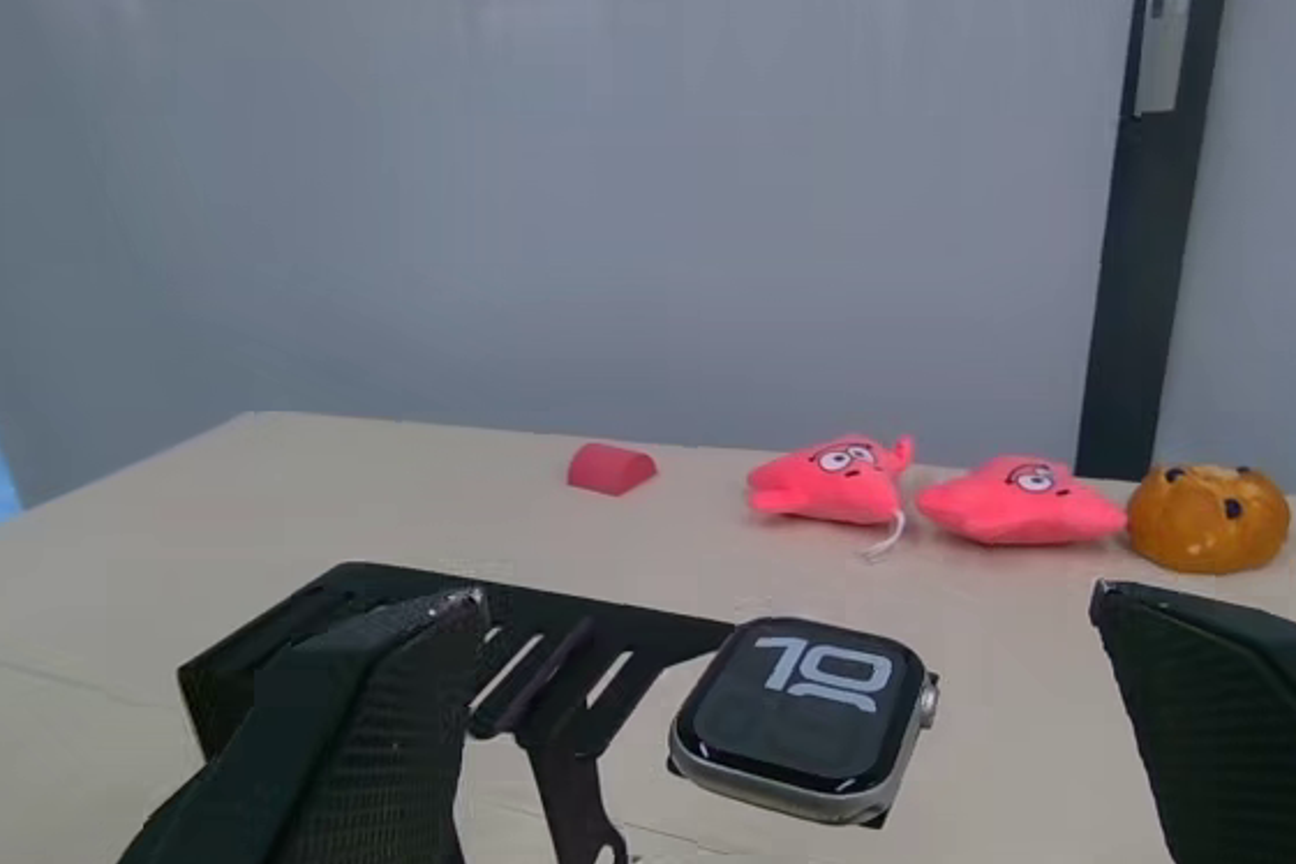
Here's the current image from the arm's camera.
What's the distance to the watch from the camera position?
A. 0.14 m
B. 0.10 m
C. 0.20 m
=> A. 0.14 m
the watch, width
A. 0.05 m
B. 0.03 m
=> B. 0.03 m
